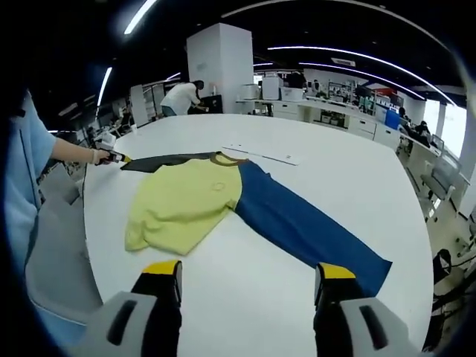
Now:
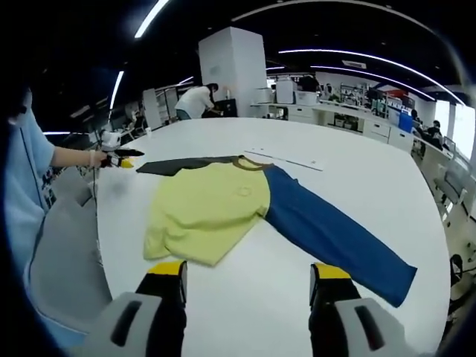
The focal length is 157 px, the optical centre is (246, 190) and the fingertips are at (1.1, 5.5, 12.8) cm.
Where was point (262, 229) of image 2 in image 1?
[231, 221]
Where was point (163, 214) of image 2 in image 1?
[143, 209]
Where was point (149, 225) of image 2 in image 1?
[130, 219]
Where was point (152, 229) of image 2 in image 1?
[133, 223]
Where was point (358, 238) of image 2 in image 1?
[329, 231]
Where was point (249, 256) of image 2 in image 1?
[218, 246]
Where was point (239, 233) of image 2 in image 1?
[210, 225]
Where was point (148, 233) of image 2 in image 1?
[129, 226]
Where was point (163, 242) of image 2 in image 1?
[142, 235]
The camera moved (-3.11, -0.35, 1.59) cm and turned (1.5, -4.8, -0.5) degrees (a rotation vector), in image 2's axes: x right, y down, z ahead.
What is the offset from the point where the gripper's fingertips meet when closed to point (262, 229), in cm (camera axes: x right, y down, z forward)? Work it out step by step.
Match in image 1: (231, 221)
Lens distortion: small
Without the rotation = (231, 221) rotated by (-1.5, 4.8, 0.5) degrees = (244, 225)
Shift in x = 244 − 262 = -18 px
Pixels from centre = 244 − 246 = -2 px
Depth = (focal length × move right − pixels from centre × move ahead) / shift = (157 × (-3.11) − (-2) × 1.59) / (-18) = (-488.27 − (-3.18)) / (-18) = -485.09 / (-18) = 26.9 cm
Right of the camera ≈ 2.9 cm
Down from the camera ≈ 6.8 cm
From the fingertips = (right, down, depth) − fingertips = (2.9, 6.8, 26.9) − (1.1, 5.5, 12.8) = (1.8, 1.3, 14.1) cm
Between the fingers? no
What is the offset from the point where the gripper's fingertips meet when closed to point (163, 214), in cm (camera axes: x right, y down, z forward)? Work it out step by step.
Match in image 1: (143, 209)
Lens distortion: too large to triangulate
Depth ≈ 27.9 cm
Right of the camera ≈ -16.3 cm
Down from the camera ≈ 4.8 cm
From the fingertips = (right, down, depth) − fingertips = (-16.3, 4.8, 27.9) − (1.1, 5.5, 12.8) = (-17.4, -0.7, 15.1) cm
Between the fingers? no
